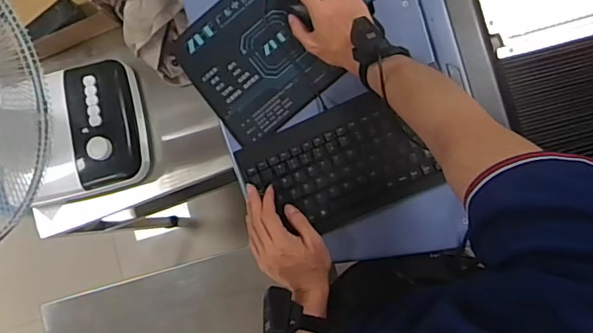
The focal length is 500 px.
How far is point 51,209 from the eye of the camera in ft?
3.443

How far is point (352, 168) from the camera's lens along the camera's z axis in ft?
2.140

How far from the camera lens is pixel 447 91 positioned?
0.455 metres

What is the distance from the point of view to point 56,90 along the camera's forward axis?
988 mm

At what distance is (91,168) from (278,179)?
1.642ft

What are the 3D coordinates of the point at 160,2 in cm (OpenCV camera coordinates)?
(-25.0, -30.2, 91.4)

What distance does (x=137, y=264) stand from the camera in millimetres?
1673

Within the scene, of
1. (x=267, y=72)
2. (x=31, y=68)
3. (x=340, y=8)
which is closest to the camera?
(x=340, y=8)

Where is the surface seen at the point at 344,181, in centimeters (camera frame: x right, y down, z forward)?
(6.3, 1.9, 65.4)

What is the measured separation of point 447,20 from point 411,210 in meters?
0.263

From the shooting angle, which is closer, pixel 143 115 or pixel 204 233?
pixel 143 115

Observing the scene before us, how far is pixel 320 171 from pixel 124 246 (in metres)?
1.210

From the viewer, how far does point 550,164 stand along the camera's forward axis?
0.342m

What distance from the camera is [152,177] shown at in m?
1.016

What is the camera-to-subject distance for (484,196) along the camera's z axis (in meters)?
0.356

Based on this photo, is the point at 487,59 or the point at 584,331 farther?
the point at 487,59

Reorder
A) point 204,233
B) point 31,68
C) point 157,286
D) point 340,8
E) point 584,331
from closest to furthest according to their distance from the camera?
point 584,331 < point 340,8 < point 31,68 < point 157,286 < point 204,233

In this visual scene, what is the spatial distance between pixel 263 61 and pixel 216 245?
3.503ft

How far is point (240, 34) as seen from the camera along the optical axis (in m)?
0.720

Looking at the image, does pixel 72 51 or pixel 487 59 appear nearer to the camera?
pixel 487 59

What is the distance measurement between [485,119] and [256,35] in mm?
393

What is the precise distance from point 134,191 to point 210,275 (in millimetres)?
242

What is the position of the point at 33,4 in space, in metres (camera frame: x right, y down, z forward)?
(-0.575, -0.355, 1.084)
